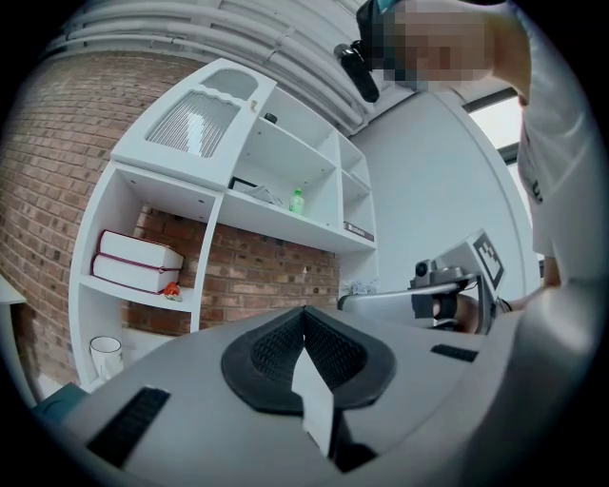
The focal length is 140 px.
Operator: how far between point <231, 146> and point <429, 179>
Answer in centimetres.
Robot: 114.4
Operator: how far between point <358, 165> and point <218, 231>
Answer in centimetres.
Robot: 93.1
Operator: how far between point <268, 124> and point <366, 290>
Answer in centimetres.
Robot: 78.6
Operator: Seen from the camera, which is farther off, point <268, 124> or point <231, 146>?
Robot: point <268, 124>
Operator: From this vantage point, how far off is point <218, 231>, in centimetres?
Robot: 54.5
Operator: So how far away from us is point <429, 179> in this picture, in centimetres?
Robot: 74.3
